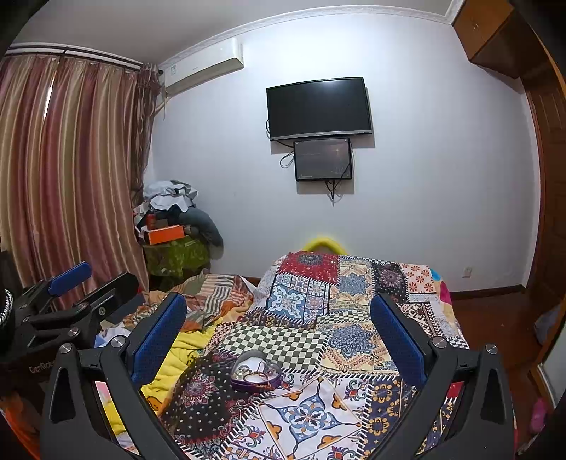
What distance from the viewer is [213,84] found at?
1577 mm

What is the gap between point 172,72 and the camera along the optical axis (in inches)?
59.83

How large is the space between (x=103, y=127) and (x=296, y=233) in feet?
6.340

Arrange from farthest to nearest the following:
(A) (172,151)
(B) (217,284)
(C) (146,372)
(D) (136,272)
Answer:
(A) (172,151) > (D) (136,272) > (B) (217,284) > (C) (146,372)

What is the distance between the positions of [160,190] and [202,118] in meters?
0.749

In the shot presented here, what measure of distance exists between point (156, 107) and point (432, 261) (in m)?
2.983

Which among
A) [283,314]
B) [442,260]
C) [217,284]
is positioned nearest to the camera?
[283,314]

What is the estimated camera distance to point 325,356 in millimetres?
400

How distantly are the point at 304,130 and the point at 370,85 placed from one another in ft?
2.052

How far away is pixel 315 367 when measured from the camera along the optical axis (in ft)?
1.234

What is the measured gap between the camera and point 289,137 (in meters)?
1.439

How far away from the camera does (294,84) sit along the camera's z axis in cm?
132.0

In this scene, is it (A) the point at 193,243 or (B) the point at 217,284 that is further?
(A) the point at 193,243

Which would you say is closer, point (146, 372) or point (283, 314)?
point (146, 372)

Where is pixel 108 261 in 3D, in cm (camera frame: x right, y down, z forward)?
(-138.0, 22.9, 141.0)

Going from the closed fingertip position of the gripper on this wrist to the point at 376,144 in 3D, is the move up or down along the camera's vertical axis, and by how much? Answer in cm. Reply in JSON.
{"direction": "up", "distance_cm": 65.8}

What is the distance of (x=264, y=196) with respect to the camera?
1.674m

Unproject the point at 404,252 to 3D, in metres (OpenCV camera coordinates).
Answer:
(0.957, 0.135, 1.422)

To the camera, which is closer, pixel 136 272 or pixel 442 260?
pixel 442 260

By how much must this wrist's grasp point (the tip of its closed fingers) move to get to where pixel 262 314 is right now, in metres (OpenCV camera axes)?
(-0.045, 0.222, 0.545)

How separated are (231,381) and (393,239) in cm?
145.7

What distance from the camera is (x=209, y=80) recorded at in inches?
62.19

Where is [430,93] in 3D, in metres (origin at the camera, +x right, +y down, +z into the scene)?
(1.140, -1.034, 1.052)

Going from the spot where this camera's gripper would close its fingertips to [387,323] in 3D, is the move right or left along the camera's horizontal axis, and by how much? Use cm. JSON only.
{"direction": "right", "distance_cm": 5.3}

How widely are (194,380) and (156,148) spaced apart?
224.2 cm

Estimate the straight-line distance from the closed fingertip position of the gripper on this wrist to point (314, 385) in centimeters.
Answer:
33.4

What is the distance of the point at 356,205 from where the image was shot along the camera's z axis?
1470 millimetres
